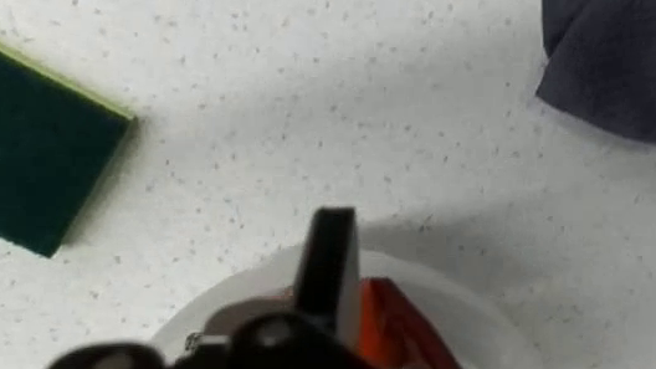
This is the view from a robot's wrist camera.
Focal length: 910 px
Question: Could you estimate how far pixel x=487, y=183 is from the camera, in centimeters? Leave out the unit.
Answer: 42.6

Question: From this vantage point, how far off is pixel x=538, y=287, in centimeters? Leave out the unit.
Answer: 44.6

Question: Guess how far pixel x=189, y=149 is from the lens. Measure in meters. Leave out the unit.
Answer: 0.410

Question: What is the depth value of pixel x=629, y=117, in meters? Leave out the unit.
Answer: 0.395

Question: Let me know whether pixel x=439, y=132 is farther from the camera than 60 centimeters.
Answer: no

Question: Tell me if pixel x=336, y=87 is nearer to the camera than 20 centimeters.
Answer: no

